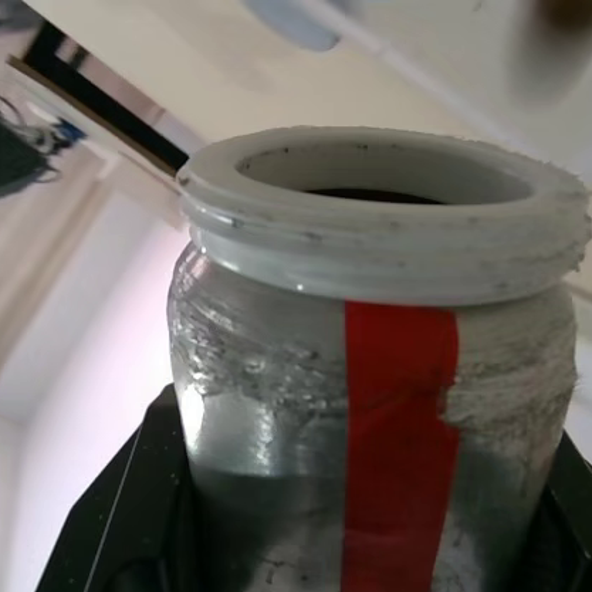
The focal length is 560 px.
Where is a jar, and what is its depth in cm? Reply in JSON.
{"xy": [371, 313], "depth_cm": 5.4}
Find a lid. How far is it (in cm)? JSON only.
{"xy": [281, 230], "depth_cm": 5.2}
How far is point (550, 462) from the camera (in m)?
0.06
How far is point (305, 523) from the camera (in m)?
0.06
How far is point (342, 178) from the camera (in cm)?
7.0
